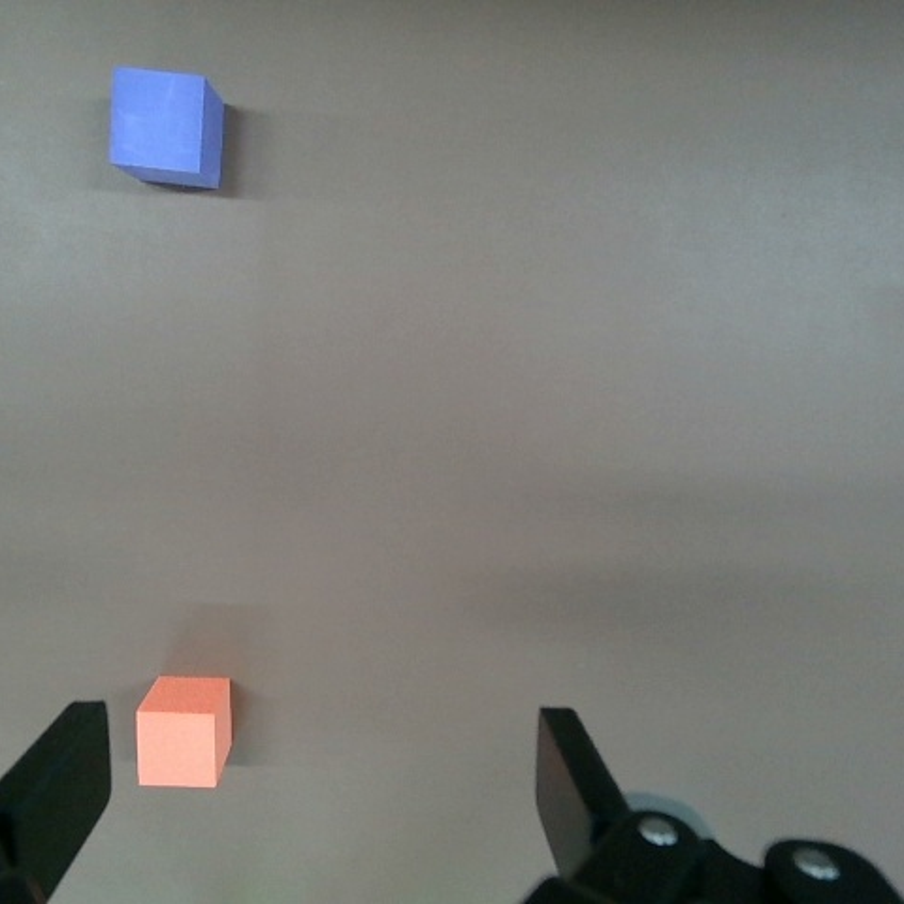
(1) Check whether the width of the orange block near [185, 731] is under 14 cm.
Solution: yes
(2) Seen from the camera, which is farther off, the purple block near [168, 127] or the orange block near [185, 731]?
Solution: orange block
